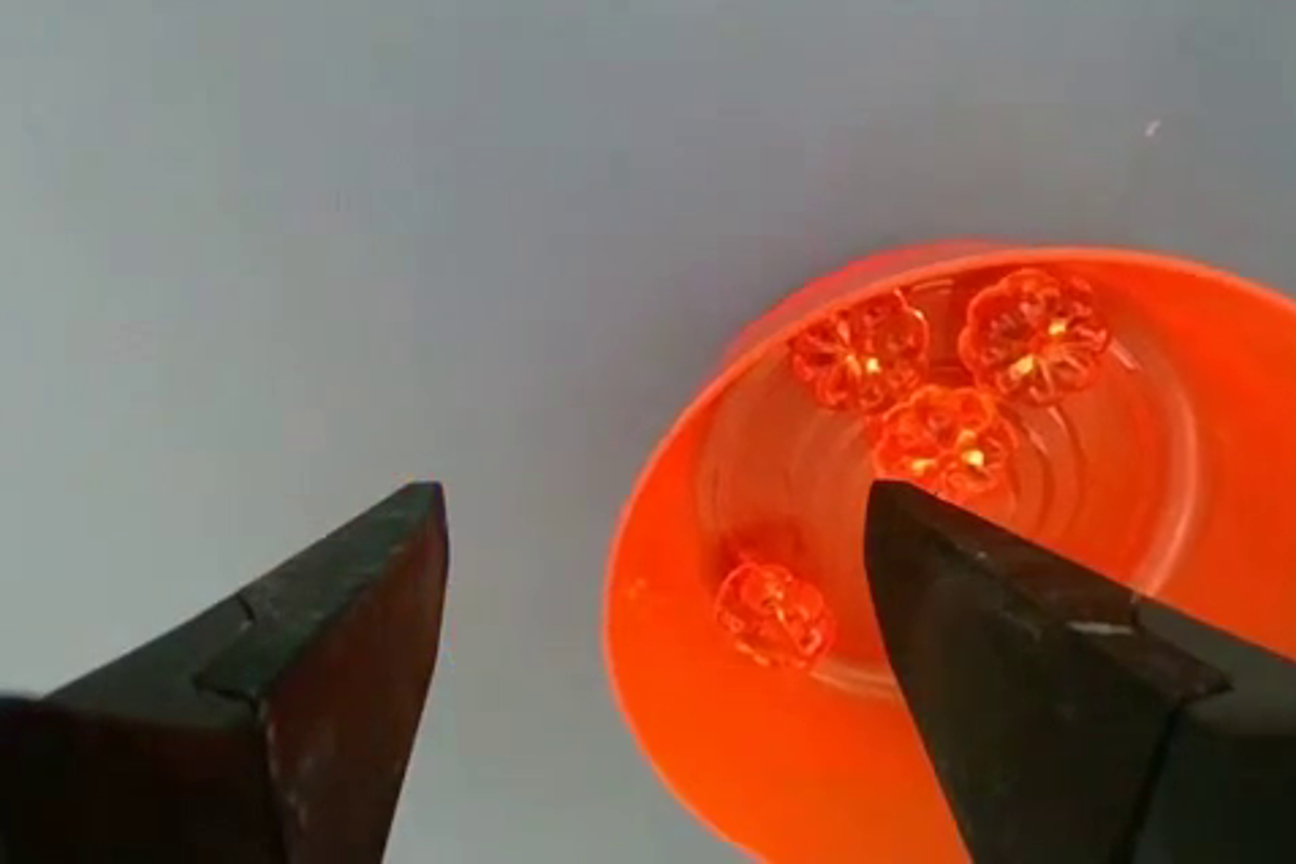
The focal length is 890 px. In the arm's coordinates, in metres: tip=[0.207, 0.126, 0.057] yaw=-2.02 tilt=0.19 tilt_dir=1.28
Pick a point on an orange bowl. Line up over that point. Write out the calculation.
Orange bowl: at (1240, 403)
Spot straight below the gripper: (702, 339)
Gap right in the picture ≈ 0.087 m
Gap up in the picture ≈ 0.001 m
Picture right, in the arm's axes = (cos(yaw), sin(yaw)) = (cos(-2.02), sin(-2.02)) = (-0.434, -0.901)
Picture up, in the arm's axes = (-sin(yaw), cos(yaw)) = (0.901, -0.434)
Move = gap right × picture right + gap up × picture up = 0.087 × (-0.434, -0.901) + 0.001 × (0.901, -0.434) = (-0.037, -0.079) m
Goal = tip + move = (0.207, 0.126) + (-0.037, -0.079) = (0.170, 0.047) m
Distance to move = √((-0.037)² + (-0.079)²) = 0.087 m
Lined up before moving (within 0.02 m)? 0.087 ≥ 0.02, so no
